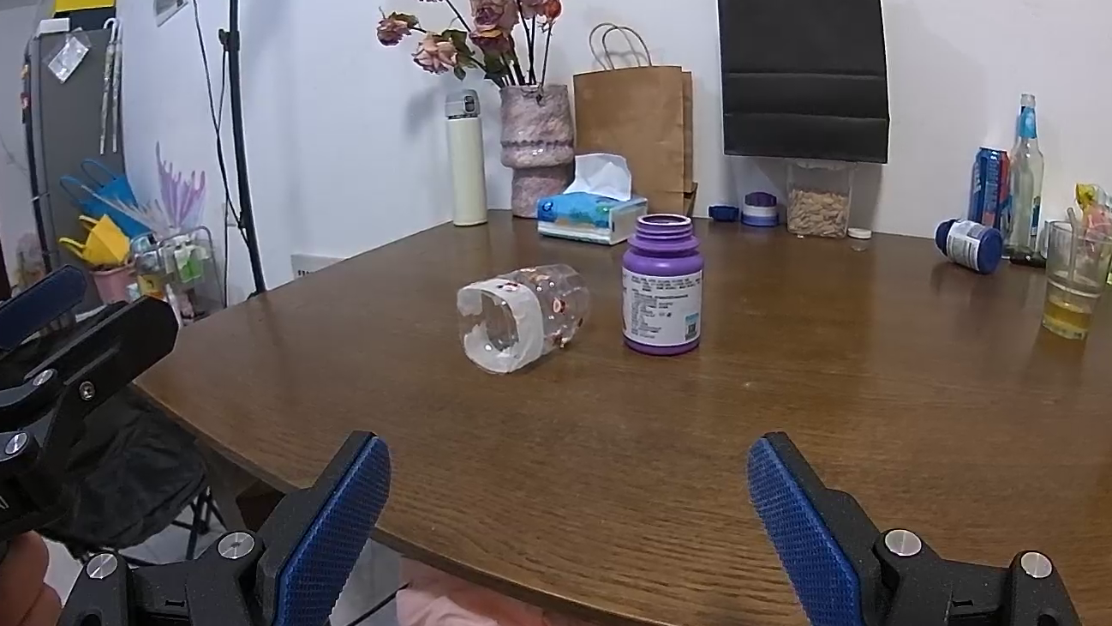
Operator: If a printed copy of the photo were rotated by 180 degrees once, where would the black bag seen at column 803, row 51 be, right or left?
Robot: left
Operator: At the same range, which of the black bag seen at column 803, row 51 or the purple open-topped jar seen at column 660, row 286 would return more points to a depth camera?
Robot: the black bag
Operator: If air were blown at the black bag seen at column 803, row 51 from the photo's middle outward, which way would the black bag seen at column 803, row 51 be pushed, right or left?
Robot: right
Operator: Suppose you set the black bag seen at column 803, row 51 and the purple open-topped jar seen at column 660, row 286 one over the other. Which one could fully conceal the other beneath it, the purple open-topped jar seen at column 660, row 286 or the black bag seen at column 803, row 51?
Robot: the black bag
